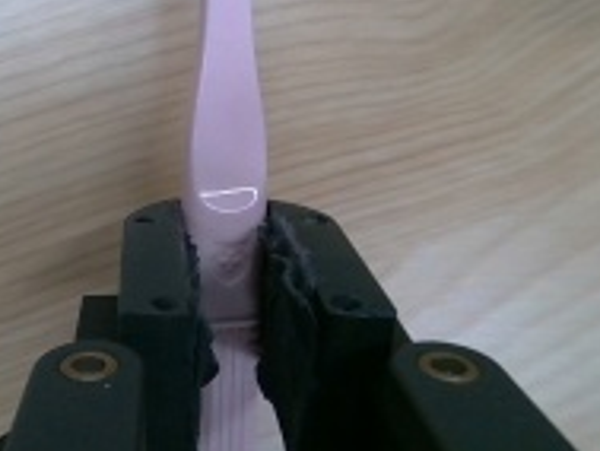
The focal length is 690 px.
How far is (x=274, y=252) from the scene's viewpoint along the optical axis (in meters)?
0.093

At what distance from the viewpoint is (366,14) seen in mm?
125

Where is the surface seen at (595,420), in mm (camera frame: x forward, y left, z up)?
(158, -60, -41)

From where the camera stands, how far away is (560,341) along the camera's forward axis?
15.1cm

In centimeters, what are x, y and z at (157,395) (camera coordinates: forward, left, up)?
(7.7, 1.6, -1.9)

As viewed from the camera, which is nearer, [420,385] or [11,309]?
[420,385]

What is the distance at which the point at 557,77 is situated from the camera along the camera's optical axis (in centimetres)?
14.1

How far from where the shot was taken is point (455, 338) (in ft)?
0.466

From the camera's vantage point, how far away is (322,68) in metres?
0.124

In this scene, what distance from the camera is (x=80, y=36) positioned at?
0.354ft

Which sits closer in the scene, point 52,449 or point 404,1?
point 52,449

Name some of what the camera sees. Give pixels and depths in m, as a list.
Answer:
- toothbrush (223, 109): 0.093 m

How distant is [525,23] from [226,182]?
72mm

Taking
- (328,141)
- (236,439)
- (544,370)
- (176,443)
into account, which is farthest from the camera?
(544,370)

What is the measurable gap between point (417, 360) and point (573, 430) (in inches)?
3.65

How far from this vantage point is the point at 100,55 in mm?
109

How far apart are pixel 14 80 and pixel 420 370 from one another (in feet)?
0.247

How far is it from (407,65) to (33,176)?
6.8 cm
